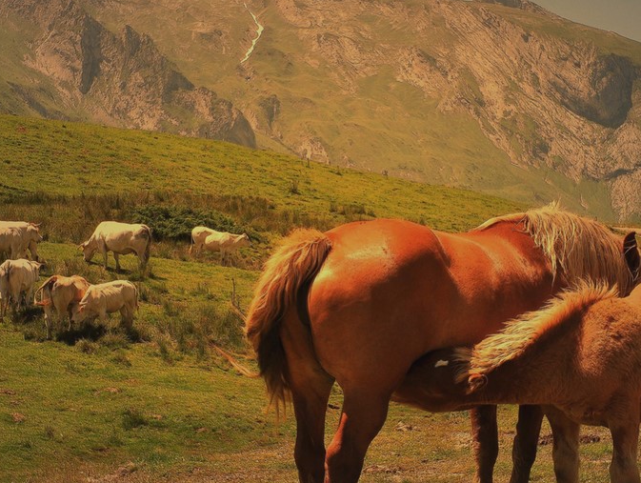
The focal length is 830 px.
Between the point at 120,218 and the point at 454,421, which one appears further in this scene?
the point at 120,218

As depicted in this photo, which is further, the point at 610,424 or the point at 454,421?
the point at 454,421

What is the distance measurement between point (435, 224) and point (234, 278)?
21083 mm

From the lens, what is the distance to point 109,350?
21232 mm

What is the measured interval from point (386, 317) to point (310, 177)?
166 ft

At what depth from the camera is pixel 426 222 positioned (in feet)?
159

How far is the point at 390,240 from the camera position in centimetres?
789

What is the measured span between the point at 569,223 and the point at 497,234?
77 centimetres

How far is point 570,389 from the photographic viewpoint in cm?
767

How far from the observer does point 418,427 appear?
18.9 m

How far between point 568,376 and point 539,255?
1706 millimetres

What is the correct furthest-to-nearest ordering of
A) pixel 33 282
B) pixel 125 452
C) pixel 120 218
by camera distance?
pixel 120 218 → pixel 33 282 → pixel 125 452

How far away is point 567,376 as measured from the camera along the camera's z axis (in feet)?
25.2

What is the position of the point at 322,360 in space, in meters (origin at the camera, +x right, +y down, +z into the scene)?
(0.01, 1.12, 7.84)

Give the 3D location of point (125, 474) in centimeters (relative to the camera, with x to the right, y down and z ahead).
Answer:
(-347, 416, 1456)

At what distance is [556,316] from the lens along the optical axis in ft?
25.5

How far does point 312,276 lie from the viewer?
25.9 feet

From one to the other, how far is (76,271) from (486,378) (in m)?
21.0

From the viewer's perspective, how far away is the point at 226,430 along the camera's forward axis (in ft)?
57.6

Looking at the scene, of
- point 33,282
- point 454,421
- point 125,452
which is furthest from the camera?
point 33,282

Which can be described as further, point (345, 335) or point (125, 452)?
point (125, 452)

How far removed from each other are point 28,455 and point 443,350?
10.1 meters

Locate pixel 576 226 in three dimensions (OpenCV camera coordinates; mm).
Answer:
(2720, -162, 9185)
